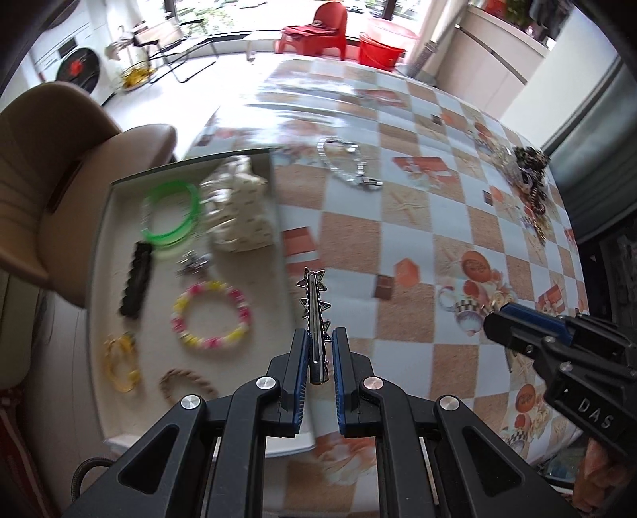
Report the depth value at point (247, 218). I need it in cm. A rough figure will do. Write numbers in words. Twenty centimetres
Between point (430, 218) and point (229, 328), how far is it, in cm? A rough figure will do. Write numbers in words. Twenty-six centimetres
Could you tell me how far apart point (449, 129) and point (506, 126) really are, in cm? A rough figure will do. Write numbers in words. Twenty-six centimetres
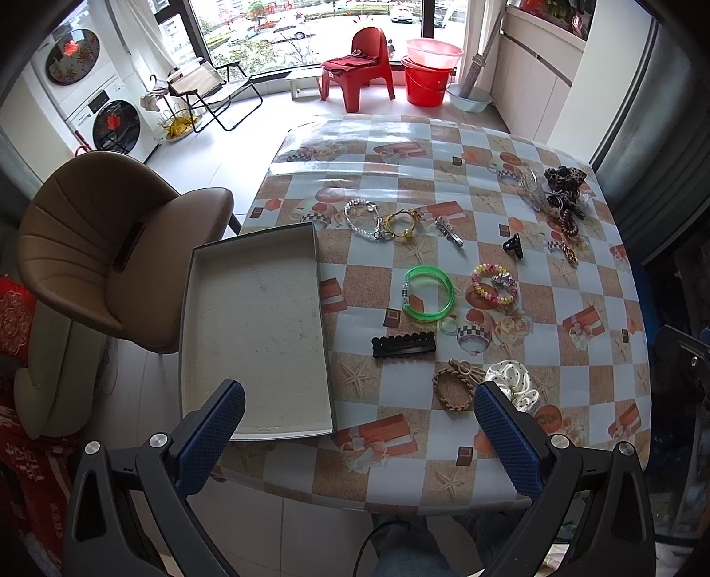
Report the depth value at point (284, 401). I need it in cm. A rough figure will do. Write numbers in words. Thirty-three centimetres
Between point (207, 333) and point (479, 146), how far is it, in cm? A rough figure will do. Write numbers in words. Sixty-four centimetres
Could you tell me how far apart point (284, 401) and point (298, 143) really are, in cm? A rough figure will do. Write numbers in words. Fifty-one centimetres
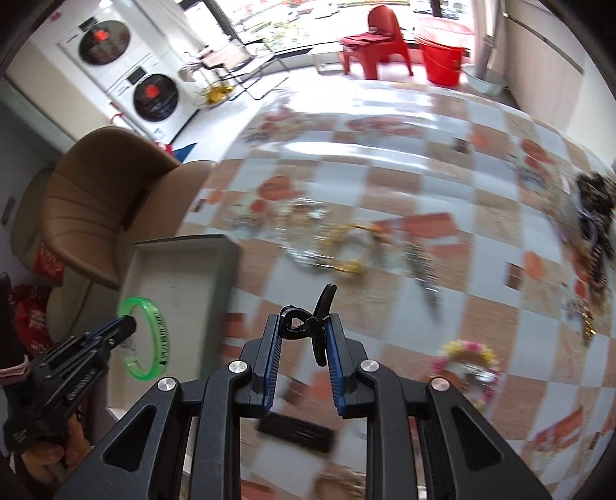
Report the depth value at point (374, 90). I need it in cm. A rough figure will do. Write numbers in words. Thirty-one centimetres
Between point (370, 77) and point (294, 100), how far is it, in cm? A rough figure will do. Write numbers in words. One hundred twenty-four centimetres
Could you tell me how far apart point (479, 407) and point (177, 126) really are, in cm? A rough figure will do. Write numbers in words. Two hundred fifty-eight centimetres
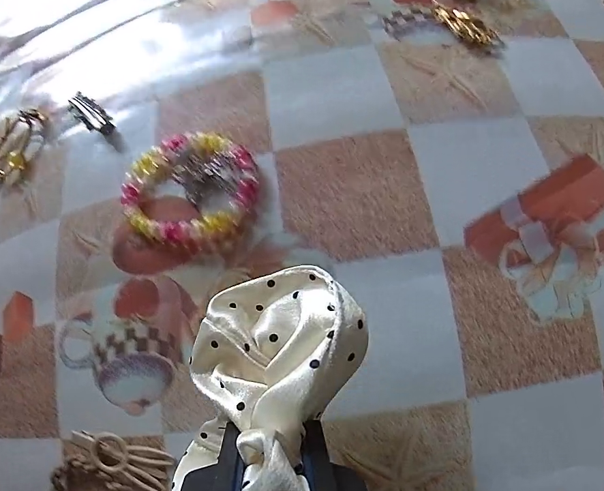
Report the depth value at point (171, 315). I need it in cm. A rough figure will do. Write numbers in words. Nineteen centimetres
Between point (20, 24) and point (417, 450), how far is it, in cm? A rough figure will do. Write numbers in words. Fifty-two centimetres
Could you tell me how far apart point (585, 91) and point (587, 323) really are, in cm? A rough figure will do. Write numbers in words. Fourteen centimetres
